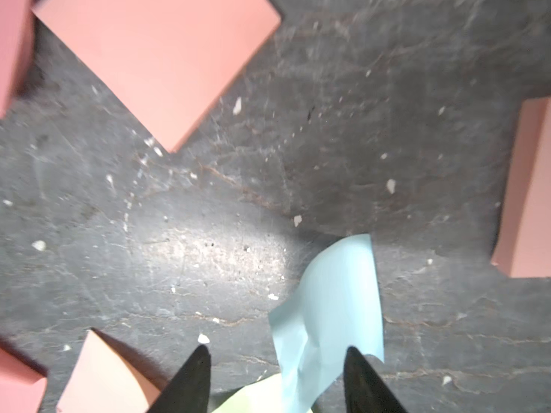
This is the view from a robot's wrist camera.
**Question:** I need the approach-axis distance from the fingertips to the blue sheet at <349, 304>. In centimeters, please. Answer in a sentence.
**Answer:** It's 4.4 cm.

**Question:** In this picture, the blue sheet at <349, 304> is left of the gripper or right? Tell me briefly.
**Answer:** Right!

